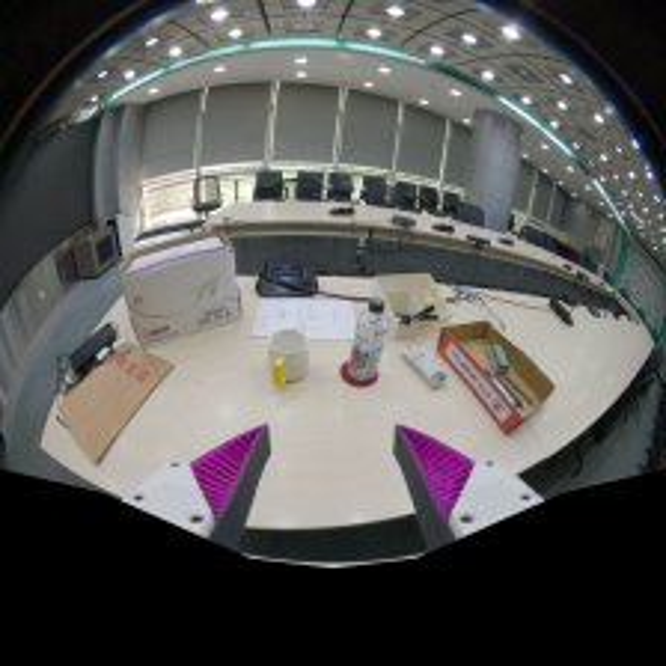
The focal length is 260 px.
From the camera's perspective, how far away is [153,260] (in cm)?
54.0

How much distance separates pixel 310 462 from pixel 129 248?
4.650 meters

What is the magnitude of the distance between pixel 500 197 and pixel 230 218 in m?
4.339

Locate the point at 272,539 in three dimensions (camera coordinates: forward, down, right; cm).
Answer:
(90.7, 99.7, -30.0)

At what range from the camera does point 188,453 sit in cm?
38.6

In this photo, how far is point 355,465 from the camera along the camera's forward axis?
1.373ft

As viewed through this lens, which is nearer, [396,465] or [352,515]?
[352,515]

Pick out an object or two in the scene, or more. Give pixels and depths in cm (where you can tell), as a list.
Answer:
- small yellow cup (286, 364): 52.9 cm
- flat cardboard box (114, 396)
- white printer-like machine (182, 286): 56.2 cm
- red-edged open box (495, 373)
- pale counter (328, 417): 50.0 cm
- red label (361, 382): 58.4 cm

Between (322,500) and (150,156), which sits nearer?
(322,500)

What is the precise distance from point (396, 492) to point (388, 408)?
190 millimetres

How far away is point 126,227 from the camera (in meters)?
2.916

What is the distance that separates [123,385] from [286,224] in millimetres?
1634

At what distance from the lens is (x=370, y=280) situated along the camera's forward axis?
1012 millimetres

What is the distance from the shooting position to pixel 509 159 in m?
2.897

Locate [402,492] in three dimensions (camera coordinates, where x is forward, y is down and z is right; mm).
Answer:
(376, 278, 118)

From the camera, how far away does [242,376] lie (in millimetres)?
561

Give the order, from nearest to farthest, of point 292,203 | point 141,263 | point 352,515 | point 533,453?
point 352,515
point 533,453
point 141,263
point 292,203

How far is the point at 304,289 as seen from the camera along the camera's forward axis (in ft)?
2.786
